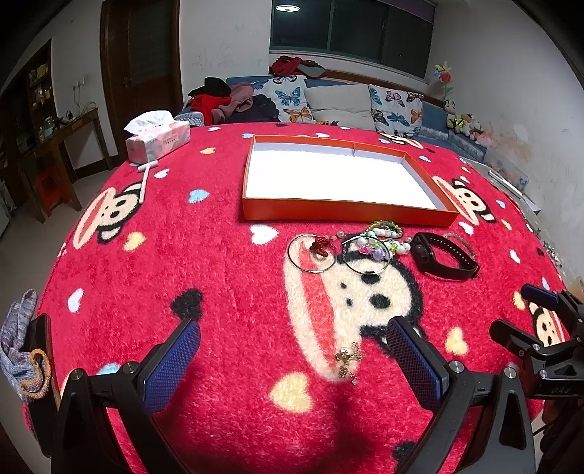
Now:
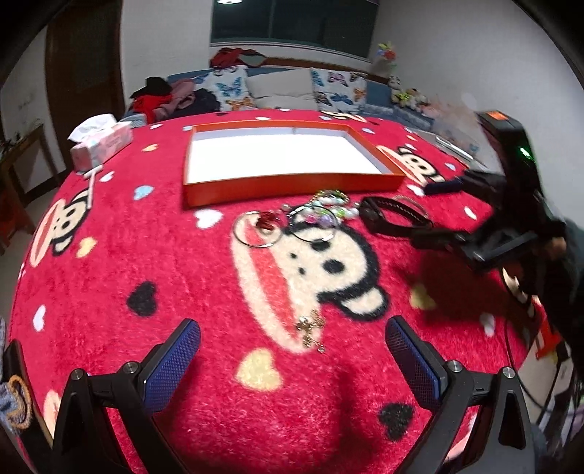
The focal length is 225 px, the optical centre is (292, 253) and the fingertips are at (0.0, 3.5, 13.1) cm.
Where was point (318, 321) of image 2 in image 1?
[357, 354]
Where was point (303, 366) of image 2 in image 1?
[335, 395]
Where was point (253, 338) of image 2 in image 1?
[292, 361]
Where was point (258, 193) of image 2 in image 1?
[315, 215]
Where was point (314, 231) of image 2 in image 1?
[366, 263]
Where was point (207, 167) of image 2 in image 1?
[266, 181]
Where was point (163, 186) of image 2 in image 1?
[219, 193]
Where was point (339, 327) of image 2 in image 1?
[375, 363]
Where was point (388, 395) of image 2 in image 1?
[406, 432]
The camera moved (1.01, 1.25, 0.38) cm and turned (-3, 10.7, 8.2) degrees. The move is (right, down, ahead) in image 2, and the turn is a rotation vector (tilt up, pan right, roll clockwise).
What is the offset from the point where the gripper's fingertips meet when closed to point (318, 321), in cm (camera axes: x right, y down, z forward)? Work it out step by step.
In image 1: (357, 354)
Lens distortion: too large to triangulate
Estimated depth ≈ 16.5 cm
Right of the camera = (x − centre x) × depth / focal length = (318 − 292) × 16.5 / 225 = 1.9 cm
Down from the camera = (y − centre y) × depth / focal length = (321 − 253) × 16.5 / 225 = 5.0 cm
From the fingertips = (right, down, depth) − fingertips = (1.9, 5.0, 16.5) − (0.0, 3.5, 13.1) = (1.9, 1.5, 3.4) cm
Is that point where the fingertips would close? no
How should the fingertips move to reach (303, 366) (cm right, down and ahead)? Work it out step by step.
In image 1: (335, 395)
Lens distortion: too large to triangulate
Estimated depth ≈ 14.2 cm
Right of the camera ≈ 0.8 cm
Down from the camera ≈ 7.8 cm
From the fingertips = (right, down, depth) − fingertips = (0.8, 7.8, 14.2) − (0.0, 3.5, 13.1) = (0.8, 4.3, 1.1) cm
Is that point where the fingertips would close? no
